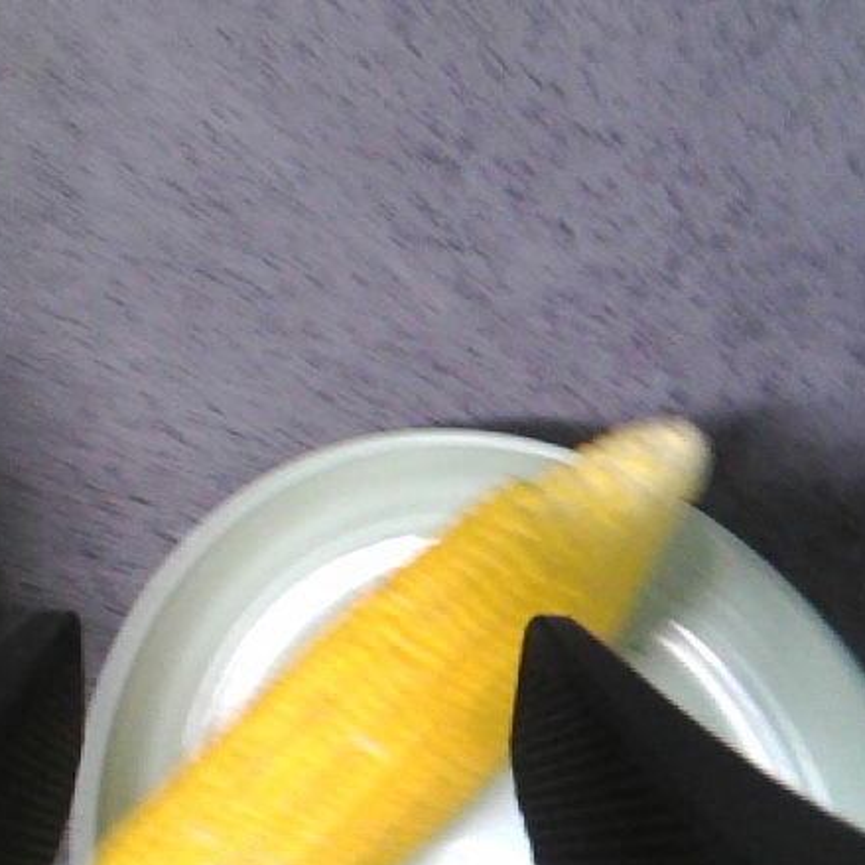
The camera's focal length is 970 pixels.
> Could you estimate how far the corn is from the gripper's fingertips in each direction? Please give signed x, y, z in m, where the axes are x right, y up, z backward.
(0.016, -0.031, -0.088)
